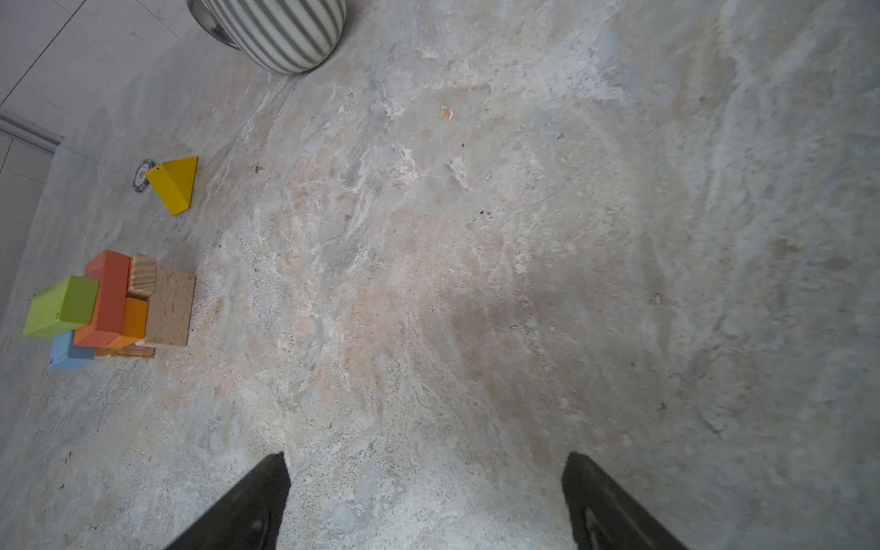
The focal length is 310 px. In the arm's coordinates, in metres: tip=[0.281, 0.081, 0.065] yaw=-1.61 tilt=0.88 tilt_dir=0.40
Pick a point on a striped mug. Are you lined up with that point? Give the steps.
Striped mug: pixel (285, 33)
Where the gripper would land, going straight down: (474, 449)
Gap right in the picture ~ -0.109 m
Gap up in the picture ~ 0.254 m
Picture right, in the arm's axes = (cos(yaw), sin(yaw)) = (cos(-1.61), sin(-1.61)) = (-0.039, -0.999)
Picture up, in the arm's axes = (-sin(yaw), cos(yaw)) = (0.999, -0.039)
Move = gap right * picture right + gap up * picture up = -0.109 * (-0.039, -0.999) + 0.254 * (0.999, -0.039) = (0.258, 0.099) m
New position = tip + move = (0.281, 0.081) + (0.258, 0.099) = (0.539, 0.180) m
Length of the move = sqrt(0.258**2 + 0.099**2) = 0.276 m
Lined up (within 0.02 m)? 0.276 >= 0.02, so no
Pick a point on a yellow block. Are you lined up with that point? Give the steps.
Yellow block: pixel (172, 176)
Where the gripper would land, going straight down: (474, 449)
Gap right in the picture ~ -0.280 m
Gap up in the picture ~ 0.214 m
Picture right, in the arm's axes = (cos(yaw), sin(yaw)) = (cos(-1.61), sin(-1.61)) = (-0.039, -0.999)
Picture up, in the arm's axes = (-sin(yaw), cos(yaw)) = (0.999, -0.039)
Move = gap right * picture right + gap up * picture up = -0.280 * (-0.039, -0.999) + 0.214 * (0.999, -0.039) = (0.225, 0.271) m
New position = tip + move = (0.281, 0.081) + (0.225, 0.271) = (0.506, 0.352) m
Length of the move = sqrt(0.225**2 + 0.271**2) = 0.352 m
Lined up (within 0.02 m)? 0.352 >= 0.02, so no
